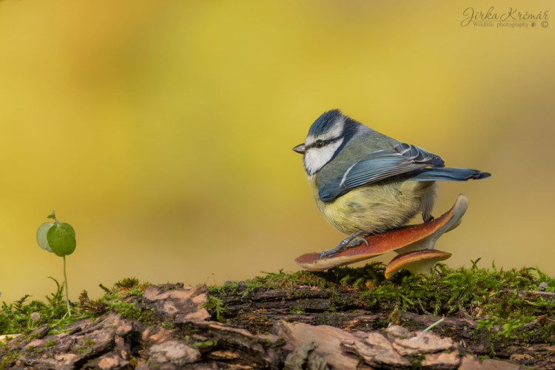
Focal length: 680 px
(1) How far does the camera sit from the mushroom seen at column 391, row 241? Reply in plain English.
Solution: 34.5 cm, roughly.
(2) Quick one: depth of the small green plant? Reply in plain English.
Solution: Somewhere near 32.4 cm.
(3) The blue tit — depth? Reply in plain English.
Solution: Roughly 35.6 cm.
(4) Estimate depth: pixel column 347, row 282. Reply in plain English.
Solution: Close to 34.9 cm.
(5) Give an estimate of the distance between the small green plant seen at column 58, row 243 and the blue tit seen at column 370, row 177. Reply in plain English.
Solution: Around 16.0 cm, point to point.
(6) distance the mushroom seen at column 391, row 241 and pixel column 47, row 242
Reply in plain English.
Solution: About 17.0 cm.
